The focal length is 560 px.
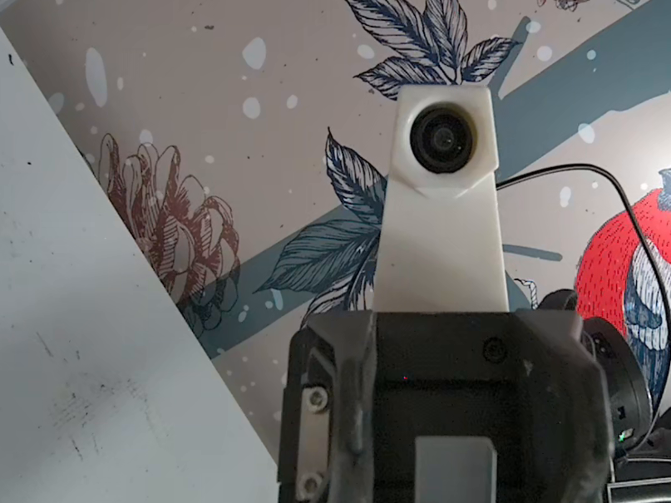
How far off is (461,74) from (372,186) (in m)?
0.168

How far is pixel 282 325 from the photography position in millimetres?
777

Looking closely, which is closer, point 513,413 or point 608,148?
point 513,413

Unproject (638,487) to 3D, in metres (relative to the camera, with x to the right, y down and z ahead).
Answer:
(0.191, 0.138, 0.330)

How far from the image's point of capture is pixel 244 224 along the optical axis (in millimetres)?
753

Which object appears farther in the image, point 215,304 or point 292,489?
point 215,304

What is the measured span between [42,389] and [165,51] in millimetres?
410

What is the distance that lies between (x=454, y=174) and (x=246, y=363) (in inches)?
26.02

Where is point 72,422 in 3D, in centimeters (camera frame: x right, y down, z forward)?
(-21.0, 13.1, 49.6)

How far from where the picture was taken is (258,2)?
0.693 m

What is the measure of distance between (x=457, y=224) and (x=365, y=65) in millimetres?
534

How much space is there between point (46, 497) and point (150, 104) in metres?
0.454

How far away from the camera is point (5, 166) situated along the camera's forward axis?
0.581 meters

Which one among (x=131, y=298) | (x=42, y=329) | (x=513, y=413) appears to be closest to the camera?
(x=513, y=413)

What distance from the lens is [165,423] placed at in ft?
1.965

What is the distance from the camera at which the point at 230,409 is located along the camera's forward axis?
0.718 m

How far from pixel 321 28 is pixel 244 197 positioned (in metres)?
0.219

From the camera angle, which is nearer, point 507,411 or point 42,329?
point 507,411

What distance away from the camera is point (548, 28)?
633mm

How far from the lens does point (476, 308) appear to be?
0.190 m

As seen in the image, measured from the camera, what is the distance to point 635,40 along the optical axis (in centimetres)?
61.8

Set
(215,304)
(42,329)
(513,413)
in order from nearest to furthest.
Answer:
(513,413), (42,329), (215,304)

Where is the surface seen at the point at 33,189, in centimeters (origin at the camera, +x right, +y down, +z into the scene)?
(-29.2, -5.7, 60.1)
